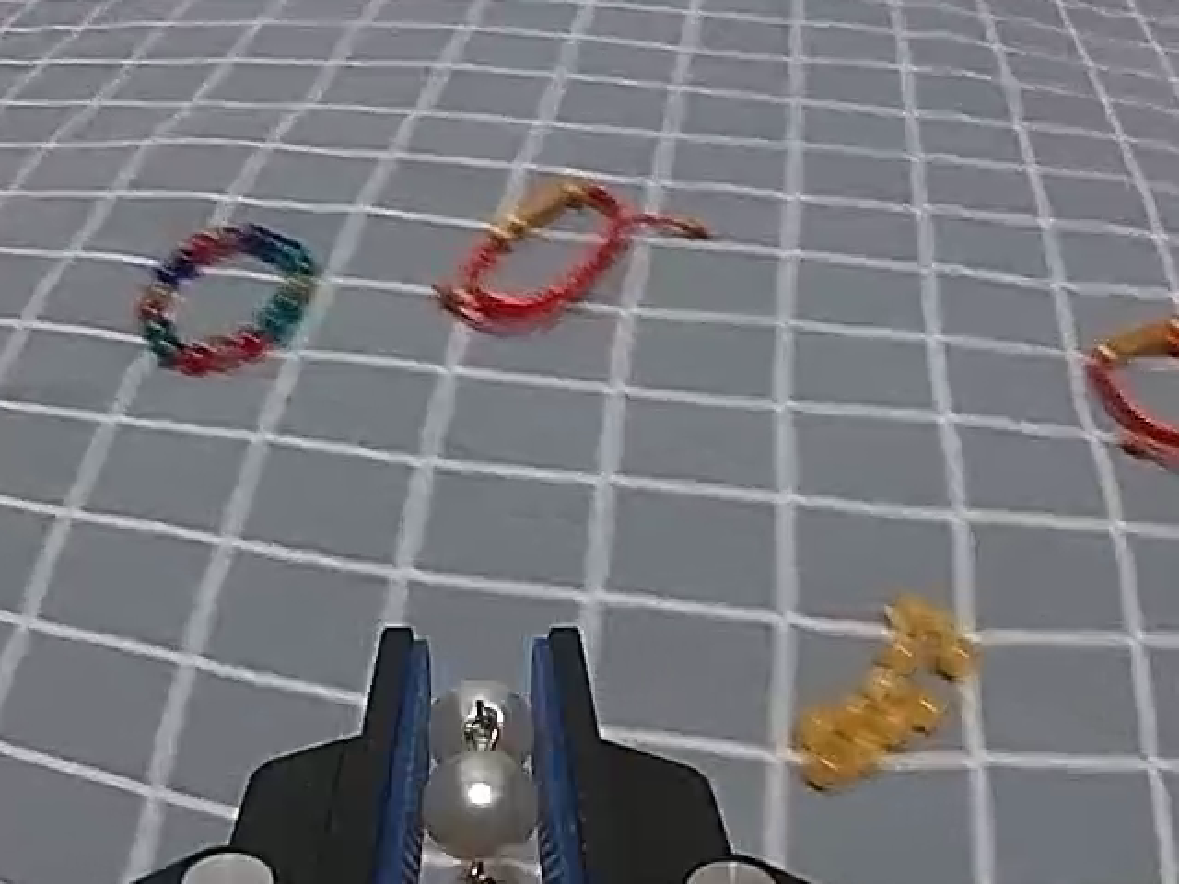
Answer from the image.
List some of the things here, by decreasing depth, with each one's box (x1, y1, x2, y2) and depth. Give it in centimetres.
1. red string bracelet: [437, 179, 711, 332], 37.1 cm
2. multicolored bead bracelet: [136, 223, 319, 376], 36.8 cm
3. yellow bracelet: [792, 597, 976, 790], 25.9 cm

